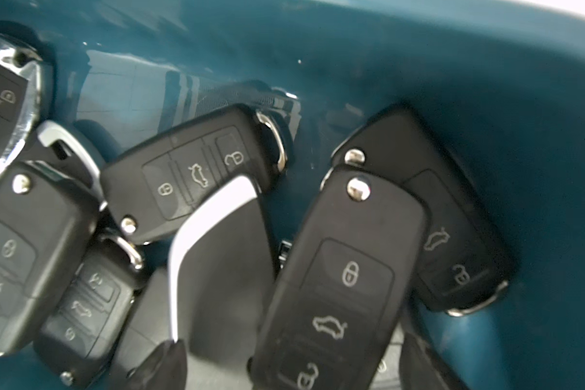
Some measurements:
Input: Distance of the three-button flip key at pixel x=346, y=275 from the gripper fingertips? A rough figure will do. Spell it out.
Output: three centimetres
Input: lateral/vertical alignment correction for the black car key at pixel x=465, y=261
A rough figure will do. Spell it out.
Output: five centimetres to the right / two centimetres up
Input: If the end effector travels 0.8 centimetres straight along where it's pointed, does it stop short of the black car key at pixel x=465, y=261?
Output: yep
